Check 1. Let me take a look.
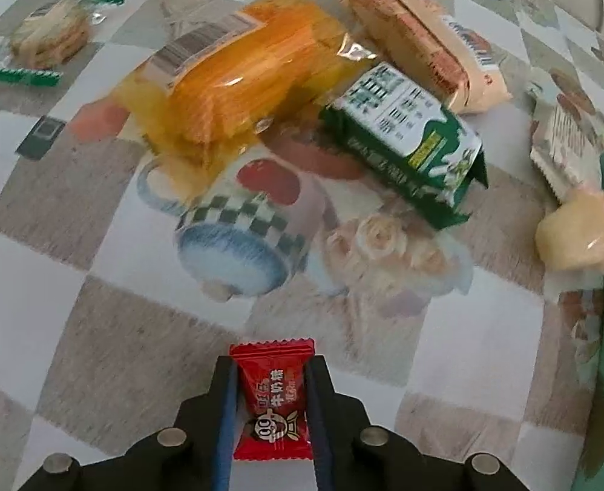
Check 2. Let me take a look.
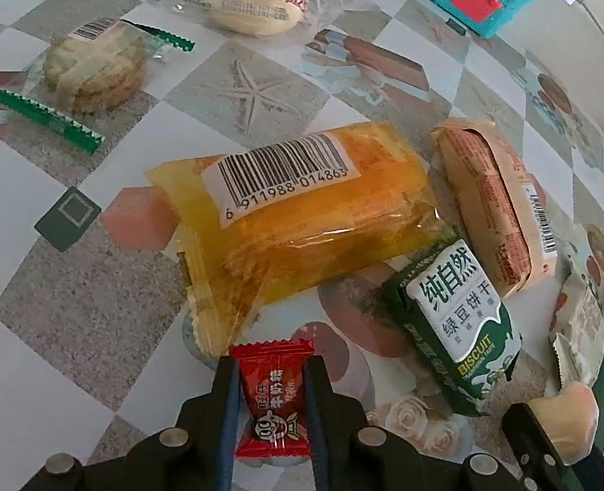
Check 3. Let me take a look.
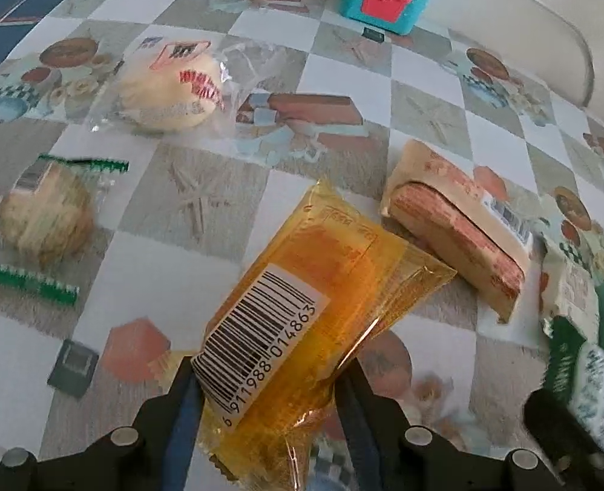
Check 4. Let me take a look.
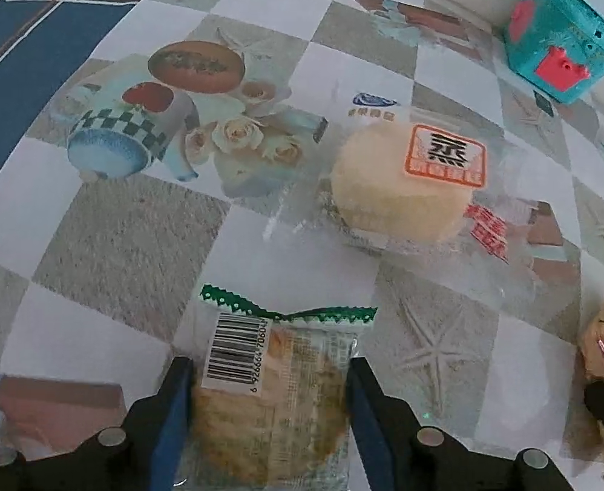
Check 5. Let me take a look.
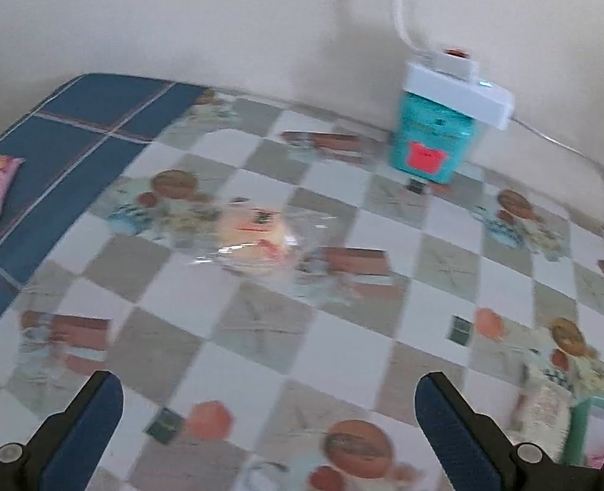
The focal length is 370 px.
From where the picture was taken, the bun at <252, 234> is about 27.7 centimeters away.
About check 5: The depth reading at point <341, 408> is 24.4 centimeters.
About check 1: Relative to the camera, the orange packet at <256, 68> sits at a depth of 13.0 centimeters.
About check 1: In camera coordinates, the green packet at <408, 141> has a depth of 14.3 centimeters.
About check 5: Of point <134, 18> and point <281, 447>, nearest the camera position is point <281, 447>.
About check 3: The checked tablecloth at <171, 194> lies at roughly 18.6 centimeters from the camera.
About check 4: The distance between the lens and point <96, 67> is 16.7 centimeters.
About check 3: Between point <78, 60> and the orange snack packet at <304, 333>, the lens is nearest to the orange snack packet at <304, 333>.
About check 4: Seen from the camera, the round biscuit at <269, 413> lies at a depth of 9.9 centimeters.
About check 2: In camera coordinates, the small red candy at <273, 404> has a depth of 11.0 centimeters.
